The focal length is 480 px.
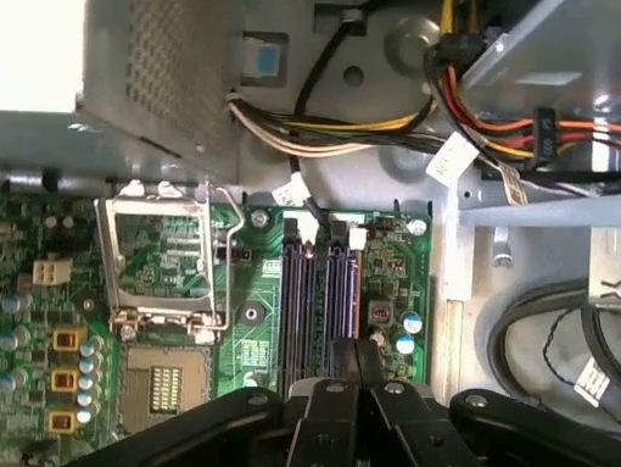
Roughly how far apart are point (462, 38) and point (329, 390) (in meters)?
0.12

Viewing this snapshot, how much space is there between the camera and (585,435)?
0.310 ft

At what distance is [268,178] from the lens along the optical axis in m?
0.23

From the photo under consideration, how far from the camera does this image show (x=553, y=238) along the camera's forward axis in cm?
23.2

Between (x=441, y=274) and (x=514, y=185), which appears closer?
(x=514, y=185)

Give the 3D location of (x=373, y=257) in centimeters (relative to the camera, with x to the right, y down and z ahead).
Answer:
(2.9, 1.1, 22.0)

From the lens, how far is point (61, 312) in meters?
0.22

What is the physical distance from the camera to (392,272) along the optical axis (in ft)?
0.72

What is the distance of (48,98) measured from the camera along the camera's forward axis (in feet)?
0.26

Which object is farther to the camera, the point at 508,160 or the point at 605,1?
the point at 508,160

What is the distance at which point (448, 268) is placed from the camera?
0.749 feet

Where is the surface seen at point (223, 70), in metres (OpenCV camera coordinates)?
(-0.035, -0.065, 0.190)

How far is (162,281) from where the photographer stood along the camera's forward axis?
223 mm

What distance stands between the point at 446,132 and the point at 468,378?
4.74 inches

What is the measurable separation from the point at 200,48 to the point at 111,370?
0.15 meters

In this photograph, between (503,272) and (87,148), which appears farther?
(503,272)

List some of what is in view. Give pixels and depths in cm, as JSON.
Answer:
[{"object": "processor socket", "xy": [163, 255], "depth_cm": 22.3}]

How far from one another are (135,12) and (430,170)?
0.13m
